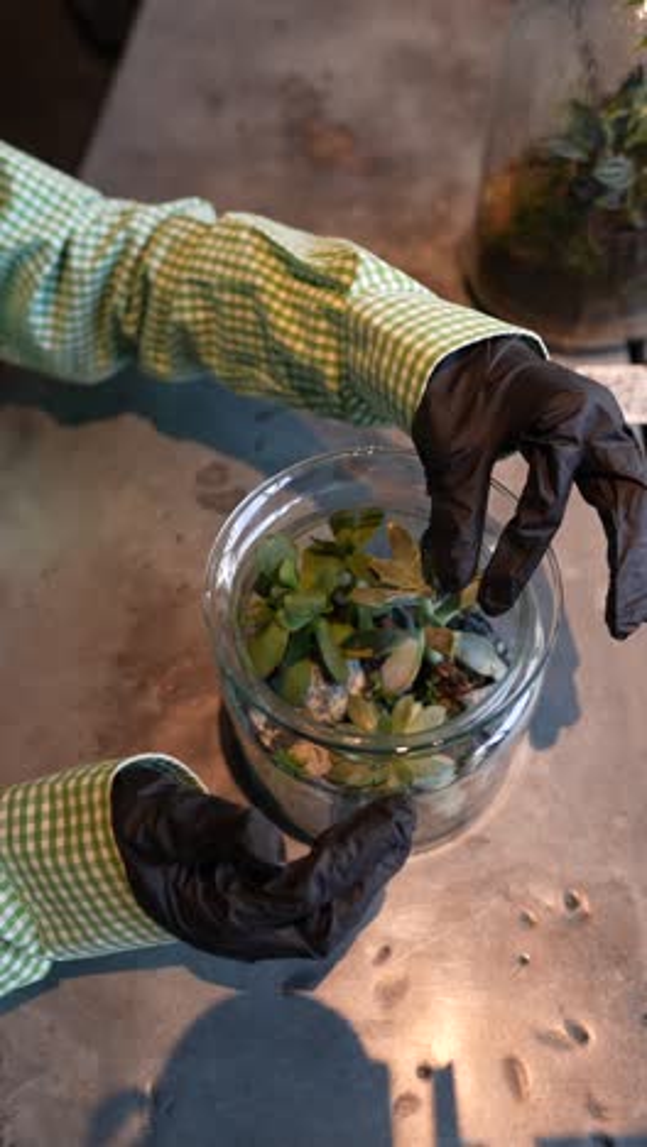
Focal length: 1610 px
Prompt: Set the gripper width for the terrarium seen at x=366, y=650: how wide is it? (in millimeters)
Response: 191 mm.

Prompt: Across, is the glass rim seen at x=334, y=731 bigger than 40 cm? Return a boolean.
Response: False

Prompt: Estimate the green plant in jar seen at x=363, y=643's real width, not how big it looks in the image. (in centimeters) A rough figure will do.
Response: 14 cm.

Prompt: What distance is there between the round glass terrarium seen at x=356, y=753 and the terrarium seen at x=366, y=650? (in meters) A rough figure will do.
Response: 0.06 m.

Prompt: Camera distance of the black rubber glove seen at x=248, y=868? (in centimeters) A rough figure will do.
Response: 76 cm.

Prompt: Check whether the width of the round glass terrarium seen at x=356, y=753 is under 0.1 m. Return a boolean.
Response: False

